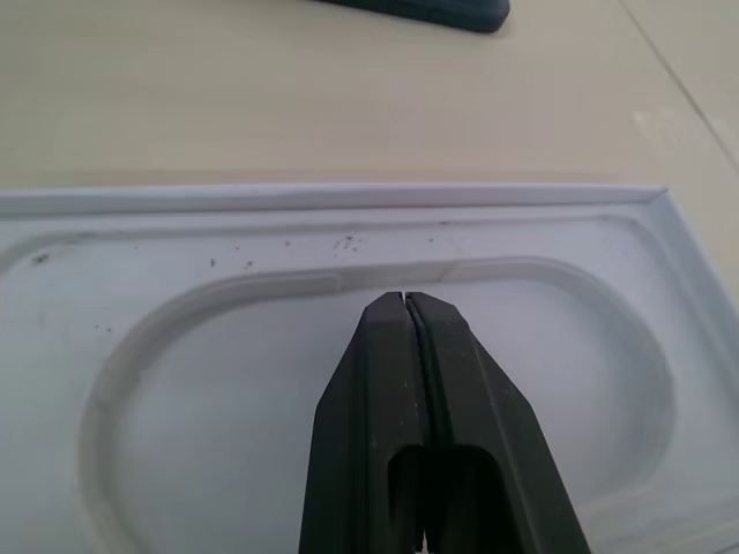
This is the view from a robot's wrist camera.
(1) How far does the spot at pixel (x=472, y=36) lie from the point of view of this shot, in millimetres? Roughly is fine. Just the number.
Solution: 192
(2) If you measured from the camera, would the spot at pixel (x=539, y=336) or the spot at pixel (x=146, y=384) be closer?
Solution: spot at pixel (x=146, y=384)
(3) Report the depth value at the spot at pixel (x=295, y=211). Use millimetres. Roughly is fine. Just the number.
Solution: 113
(4) Tell me how far into the scene the spot at pixel (x=258, y=224) sits, measured from the camera. Use millimetres. Roughly is fine. Just the number.
Solution: 108
(5) From the camera's point of view, is the spot at pixel (x=650, y=337) or the spot at pixel (x=404, y=328) farther away?
Solution: spot at pixel (x=650, y=337)
(6) How far do you reckon the spot at pixel (x=295, y=211) is from the spot at pixel (x=146, y=384), in millimetres? Roughly is fine. Just the number.
Solution: 51
